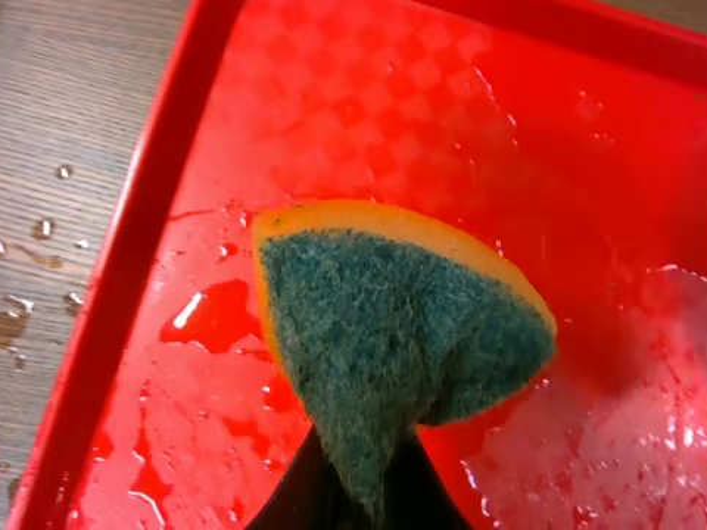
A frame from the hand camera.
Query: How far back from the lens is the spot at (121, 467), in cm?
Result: 17.8 centimetres.
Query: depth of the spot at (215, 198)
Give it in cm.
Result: 19.3 centimetres.
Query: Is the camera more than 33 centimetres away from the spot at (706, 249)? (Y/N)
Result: N.
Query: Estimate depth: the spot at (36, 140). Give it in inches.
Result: 7.7 inches.
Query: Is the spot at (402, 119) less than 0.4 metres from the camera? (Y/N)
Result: Y.
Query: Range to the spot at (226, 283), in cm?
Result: 18.9 centimetres.
